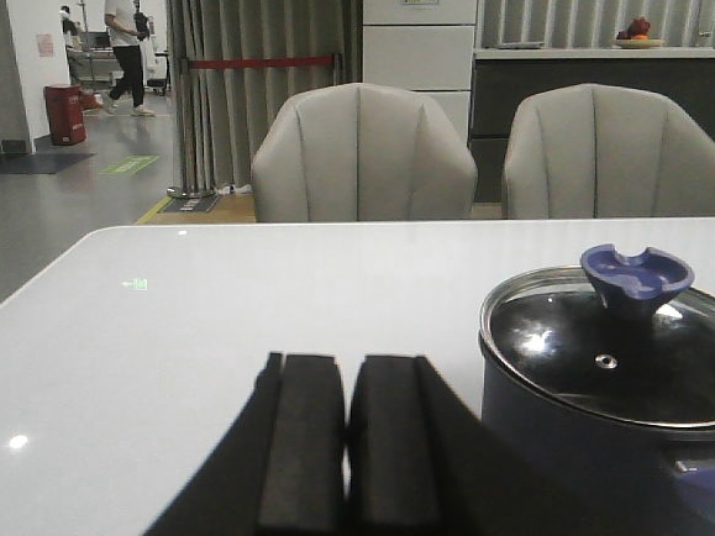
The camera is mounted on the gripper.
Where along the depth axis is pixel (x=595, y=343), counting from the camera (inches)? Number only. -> 14.0
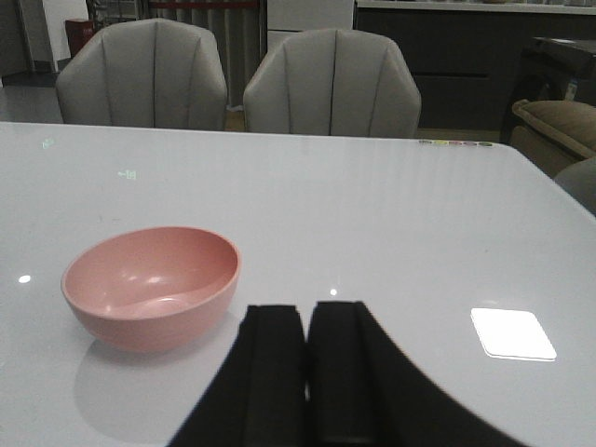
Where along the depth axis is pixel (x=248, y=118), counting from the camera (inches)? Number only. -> 48.7
